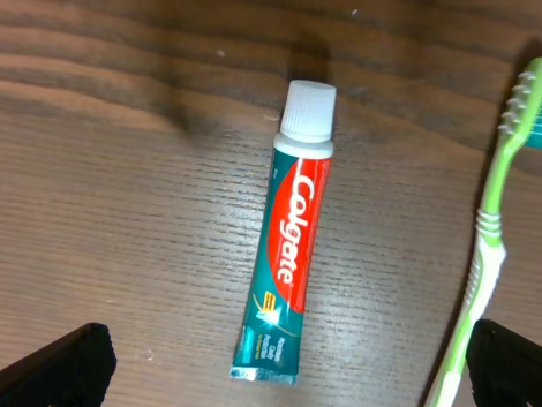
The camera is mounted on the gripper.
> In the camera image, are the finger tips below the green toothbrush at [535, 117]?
Yes.
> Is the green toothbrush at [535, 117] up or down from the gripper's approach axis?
Up.
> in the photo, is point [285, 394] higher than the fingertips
No.
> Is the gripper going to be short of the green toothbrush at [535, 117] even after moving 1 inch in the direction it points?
Yes.
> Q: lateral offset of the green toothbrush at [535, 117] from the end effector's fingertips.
Right 3.5 inches.
